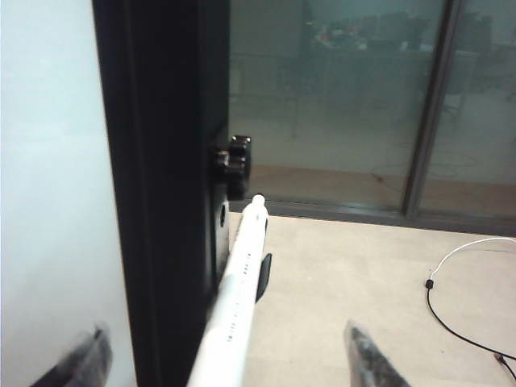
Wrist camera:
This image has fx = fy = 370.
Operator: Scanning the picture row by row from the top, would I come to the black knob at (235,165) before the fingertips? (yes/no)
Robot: yes
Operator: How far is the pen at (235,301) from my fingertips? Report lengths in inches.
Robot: 1.4 inches
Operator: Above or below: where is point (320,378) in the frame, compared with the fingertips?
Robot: below
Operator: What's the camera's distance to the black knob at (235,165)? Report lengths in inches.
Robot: 4.7 inches
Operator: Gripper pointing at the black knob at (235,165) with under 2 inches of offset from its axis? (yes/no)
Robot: yes
